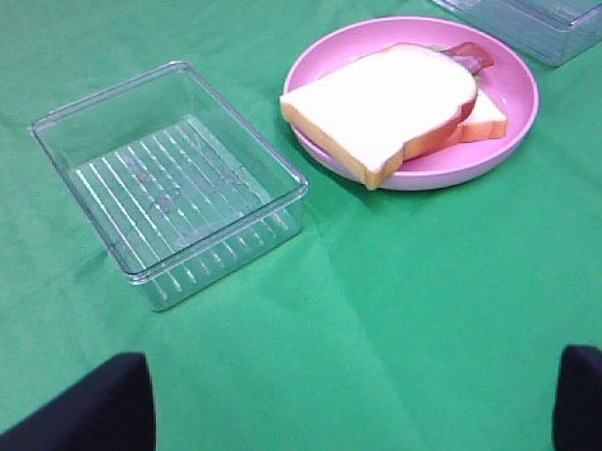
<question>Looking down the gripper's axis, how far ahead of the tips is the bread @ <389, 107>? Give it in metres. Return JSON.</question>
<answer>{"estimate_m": 0.409}</answer>
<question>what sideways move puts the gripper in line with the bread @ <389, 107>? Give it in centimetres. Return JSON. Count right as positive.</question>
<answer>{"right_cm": 3.6}</answer>
